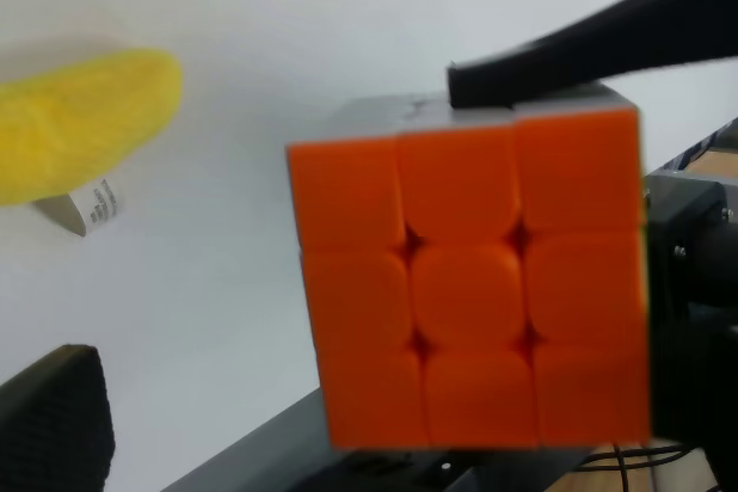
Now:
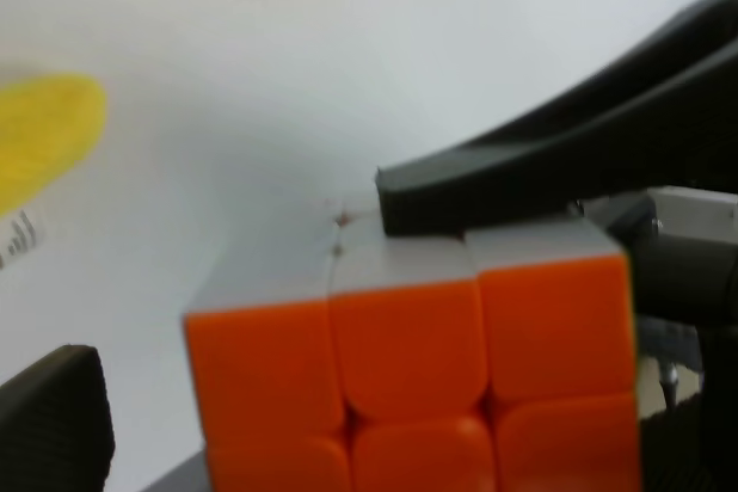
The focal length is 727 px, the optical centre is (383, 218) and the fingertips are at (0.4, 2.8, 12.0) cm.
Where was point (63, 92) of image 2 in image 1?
[144, 65]
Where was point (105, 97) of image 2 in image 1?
[182, 72]
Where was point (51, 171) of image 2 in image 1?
[132, 141]
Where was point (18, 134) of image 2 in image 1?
[103, 104]
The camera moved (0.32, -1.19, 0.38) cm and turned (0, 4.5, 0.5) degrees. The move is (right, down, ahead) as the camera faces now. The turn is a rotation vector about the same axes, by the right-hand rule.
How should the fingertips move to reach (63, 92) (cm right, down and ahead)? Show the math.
In image 1: (144, 65)
Lens distortion: small
Without the rotation = (144, 65) rotated by (0, -4.5, -0.5) degrees = (78, 63)
Shift in y = 63 - 92 = -29 px
Pixels from centre = 63 - 218 = -155 px
Depth = (focal length · move down - pixels from centre · move ahead) / shift = (727 · (-1.19) - (-155) · 0.38) / (-29) = (-865.13 - (-58.9)) / (-29) = -806.23 / (-29) = 27.8 cm
Right of the camera = (x - centre x) · depth / focal length = (63 - 383) · 27.8 / 727 = -12.2 cm
Down from the camera = (y - centre y) · depth / focal length = (92 - 218) · 27.8 / 727 = -4.8 cm
From the fingertips = (right, down, depth) - fingertips = (-12.2, -4.8, 27.8) - (0.4, 2.8, 12.0) = (-12.6, -7.6, 15.8) cm
If I closed now, would that point be between the fingertips? no
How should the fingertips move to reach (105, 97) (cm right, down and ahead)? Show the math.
In image 1: (182, 72)
Lens distortion: small
Without the rotation = (182, 72) rotated by (0, -4.5, -0.5) degrees = (118, 70)
Shift in y = 70 - 97 = -27 px
Pixels from centre = 70 - 218 = -148 px
Depth = (focal length · move down - pixels from centre · move ahead) / shift = (727 · (-1.19) - (-148) · 0.38) / (-27) = (-865.13 - (-56.24)) / (-27) = -808.89 / (-27) = 30.0 cm
Right of the camera ≈ -11.3 cm
Down from the camera ≈ -5.0 cm
From the fingertips = (right, down, depth) - fingertips = (-11.3, -5.0, 30.0) - (0.4, 2.8, 12.0) = (-11.7, -7.8, 18.0) cm
If I closed now, would that point be between the fingertips? no
